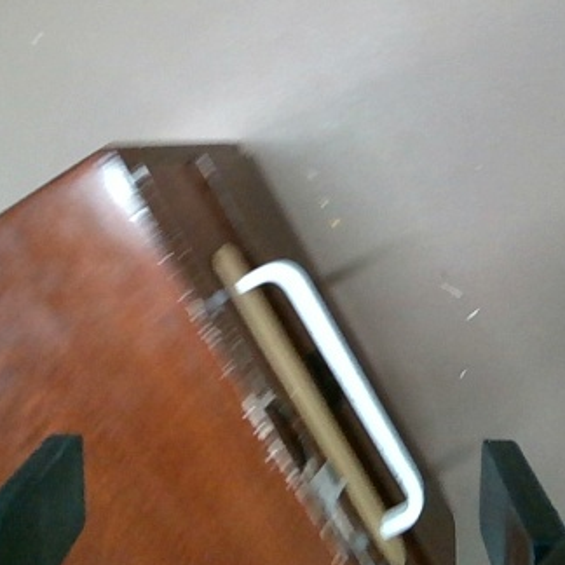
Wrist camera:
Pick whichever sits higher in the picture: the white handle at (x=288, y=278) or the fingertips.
The white handle at (x=288, y=278).
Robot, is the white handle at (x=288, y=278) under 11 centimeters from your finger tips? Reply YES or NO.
NO.
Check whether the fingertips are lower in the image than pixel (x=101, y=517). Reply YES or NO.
NO.
